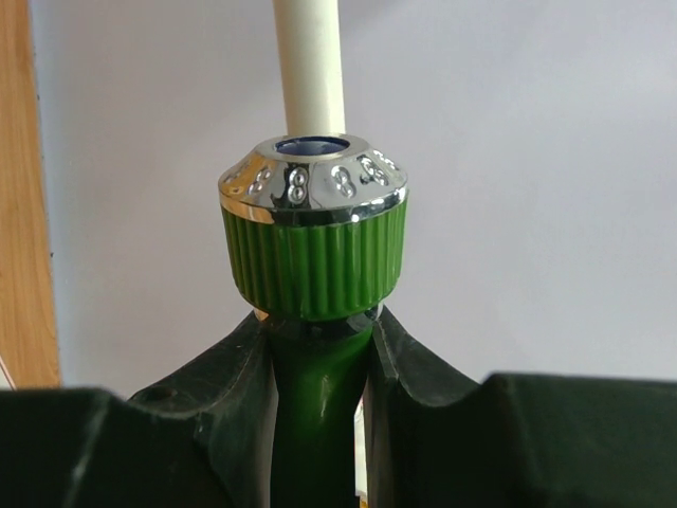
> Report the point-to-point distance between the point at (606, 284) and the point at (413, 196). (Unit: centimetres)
31.1
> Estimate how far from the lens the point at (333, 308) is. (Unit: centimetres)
9.8
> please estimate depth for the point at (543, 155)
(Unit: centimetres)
66.7
